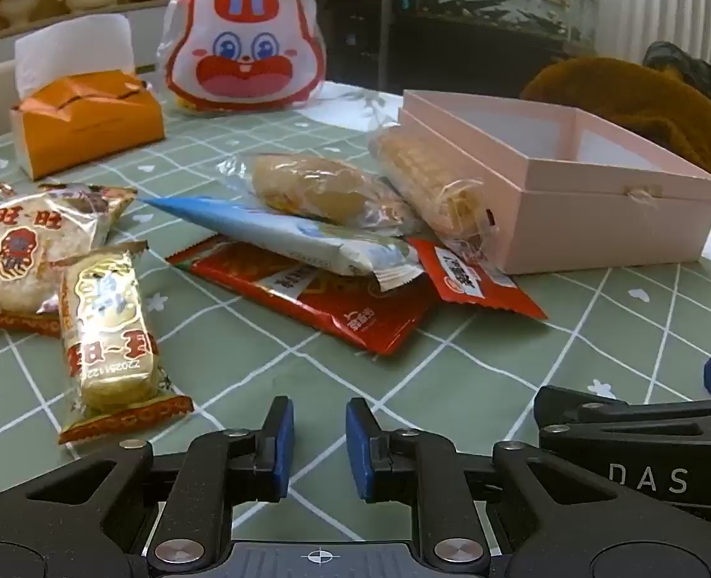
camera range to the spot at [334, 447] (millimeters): 162
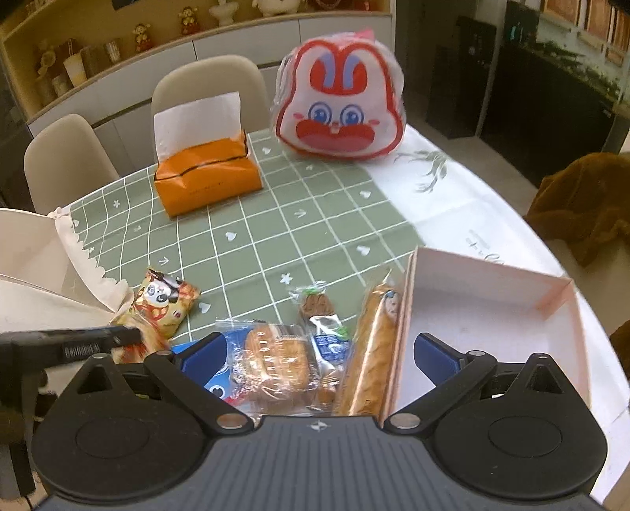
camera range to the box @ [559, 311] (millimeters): 252
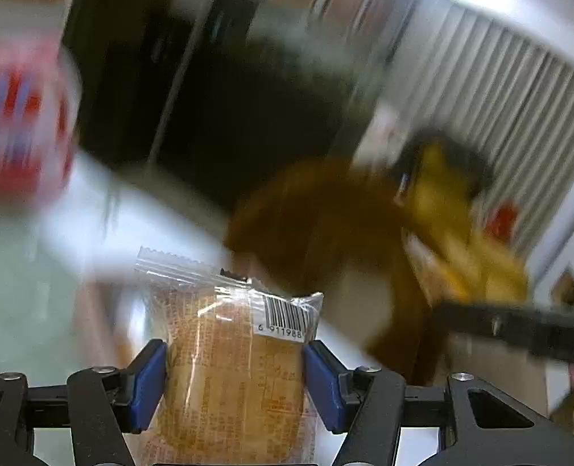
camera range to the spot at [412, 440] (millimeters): 454
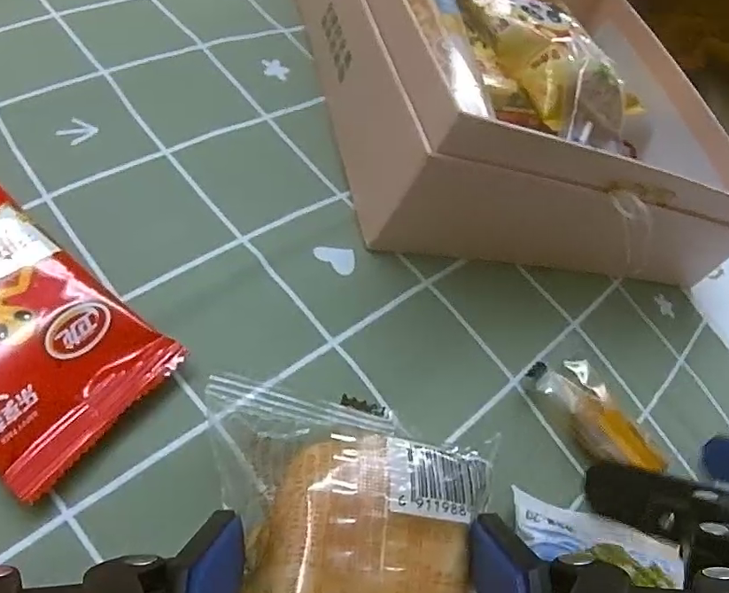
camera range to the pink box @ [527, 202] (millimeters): 241
